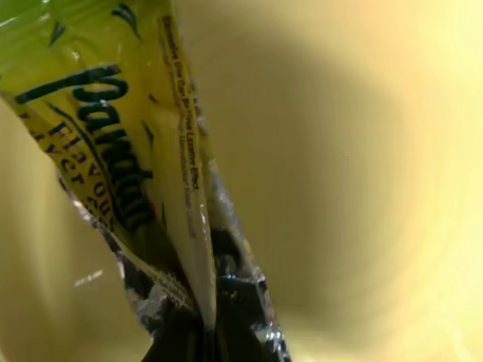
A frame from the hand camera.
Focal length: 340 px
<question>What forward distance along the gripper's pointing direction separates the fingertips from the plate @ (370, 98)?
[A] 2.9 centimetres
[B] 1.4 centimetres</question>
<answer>A</answer>
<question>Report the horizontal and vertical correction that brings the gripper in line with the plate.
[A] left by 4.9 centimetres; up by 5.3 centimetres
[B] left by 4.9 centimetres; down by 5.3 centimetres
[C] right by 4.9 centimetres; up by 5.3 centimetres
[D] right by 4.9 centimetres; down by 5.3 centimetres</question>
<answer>C</answer>
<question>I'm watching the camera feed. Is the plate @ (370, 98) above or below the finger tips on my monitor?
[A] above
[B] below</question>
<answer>A</answer>
